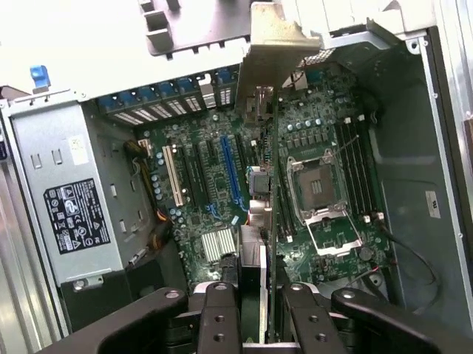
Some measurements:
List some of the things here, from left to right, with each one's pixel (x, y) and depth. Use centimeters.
1. blue plastic clip: [39, 74]; 27.1 cm
2. blue plastic clip: [166, 89]; 30.0 cm
3. blue plastic clip: [185, 85]; 30.2 cm
4. black RAM slot: [188, 184]; 41.8 cm
5. green motherboard: [199, 164]; 41.6 cm
6. black RAM slot: [202, 175]; 41.9 cm
7. black RAM slot: [210, 146]; 41.2 cm
8. blue plastic clip: [224, 75]; 30.1 cm
9. blue PCI slot: [225, 142]; 41.3 cm
10. black RAM slot: [238, 138]; 41.3 cm
11. black RAM slot: [284, 200]; 42.2 cm
12. CPU socket: [317, 187]; 42.3 cm
13. black RAM slot: [348, 161]; 42.2 cm
14. black RAM slot: [361, 127]; 41.6 cm
15. black RAM slot: [369, 206]; 42.5 cm

